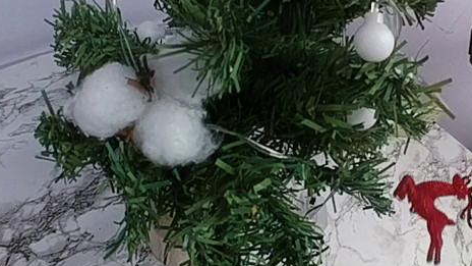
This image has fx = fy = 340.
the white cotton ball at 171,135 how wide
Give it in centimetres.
2.8 centimetres
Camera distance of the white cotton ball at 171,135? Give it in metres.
0.135 metres
